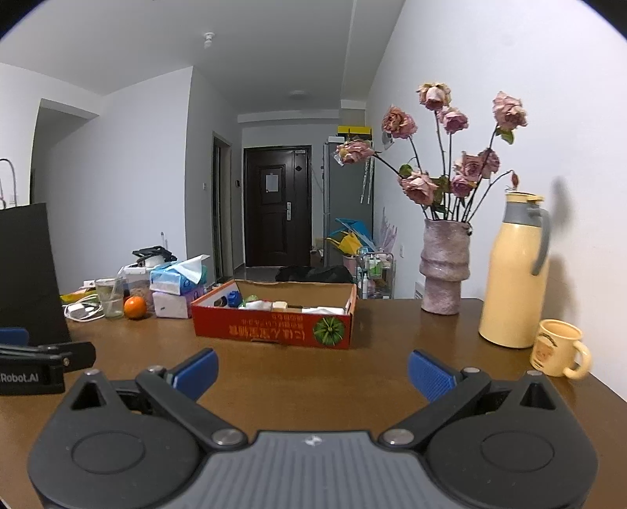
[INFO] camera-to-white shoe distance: White shoe not visible.
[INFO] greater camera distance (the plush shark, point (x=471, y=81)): Plush shark not found.
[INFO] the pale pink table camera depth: No pale pink table visible.
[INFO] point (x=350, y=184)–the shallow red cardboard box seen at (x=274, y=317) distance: 2.87 meters.
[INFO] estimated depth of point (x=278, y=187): 4.80 meters.
